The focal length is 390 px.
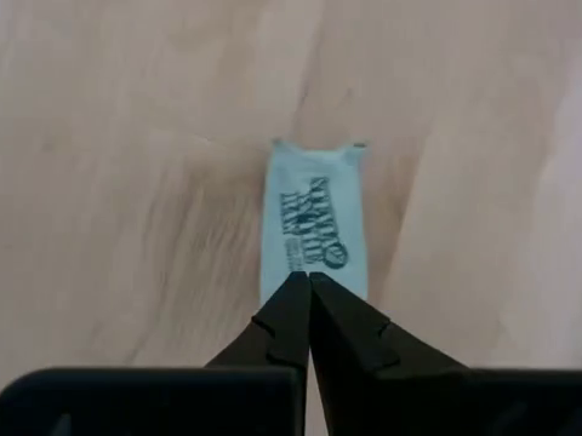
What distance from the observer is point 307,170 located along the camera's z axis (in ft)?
0.42

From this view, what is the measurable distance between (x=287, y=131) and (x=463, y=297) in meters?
0.09

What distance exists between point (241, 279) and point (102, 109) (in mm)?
69

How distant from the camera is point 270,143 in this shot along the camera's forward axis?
12.8 cm

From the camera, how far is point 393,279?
0.457 ft

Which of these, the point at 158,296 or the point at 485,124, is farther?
the point at 485,124

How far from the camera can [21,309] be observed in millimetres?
114

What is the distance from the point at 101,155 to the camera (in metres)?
0.12

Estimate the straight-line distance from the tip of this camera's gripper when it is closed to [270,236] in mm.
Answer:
25

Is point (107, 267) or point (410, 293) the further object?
point (410, 293)

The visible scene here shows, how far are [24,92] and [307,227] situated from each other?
3.75 inches

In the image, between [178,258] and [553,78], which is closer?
[178,258]

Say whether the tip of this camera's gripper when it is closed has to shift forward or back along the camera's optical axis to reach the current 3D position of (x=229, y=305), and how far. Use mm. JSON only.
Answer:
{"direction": "forward", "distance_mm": 18}

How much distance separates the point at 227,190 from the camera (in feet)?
0.41

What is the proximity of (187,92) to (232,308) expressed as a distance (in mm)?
71

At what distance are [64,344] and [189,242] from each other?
50 millimetres

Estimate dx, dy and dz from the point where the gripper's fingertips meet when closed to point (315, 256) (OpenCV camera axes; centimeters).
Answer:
(0.4, -0.7, 1.8)

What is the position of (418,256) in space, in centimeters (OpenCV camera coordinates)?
(4.5, 1.3, 14.1)

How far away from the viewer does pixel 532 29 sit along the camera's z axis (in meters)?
0.15

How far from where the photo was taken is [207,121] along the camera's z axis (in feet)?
0.41

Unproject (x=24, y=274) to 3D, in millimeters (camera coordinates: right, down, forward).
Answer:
(-81, 17, 114)

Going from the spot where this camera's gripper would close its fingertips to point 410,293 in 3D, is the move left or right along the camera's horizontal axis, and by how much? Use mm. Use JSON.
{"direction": "right", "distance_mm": 38}

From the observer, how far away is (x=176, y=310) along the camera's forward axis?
0.407 ft

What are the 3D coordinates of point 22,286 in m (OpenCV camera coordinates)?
(-0.082, 0.021, 0.114)
